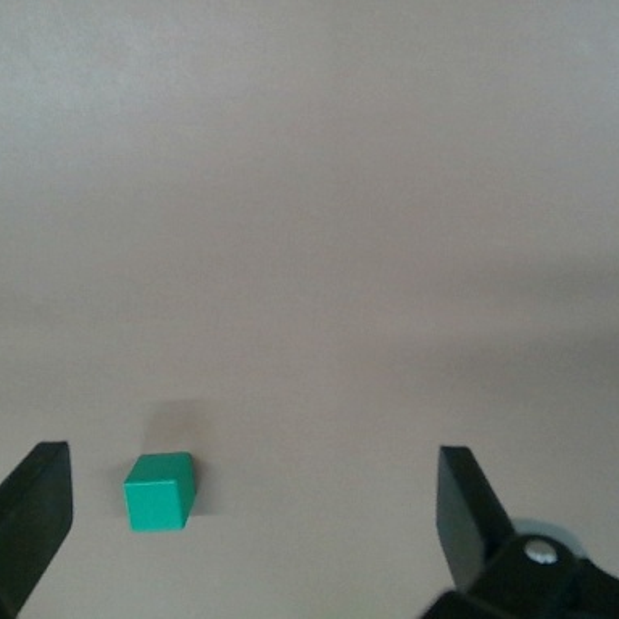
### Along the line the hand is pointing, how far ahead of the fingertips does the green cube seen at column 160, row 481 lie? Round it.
36 cm.

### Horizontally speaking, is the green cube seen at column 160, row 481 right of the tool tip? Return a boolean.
False

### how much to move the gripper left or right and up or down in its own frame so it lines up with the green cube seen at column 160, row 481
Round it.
Left by 11 cm, down by 20 cm.

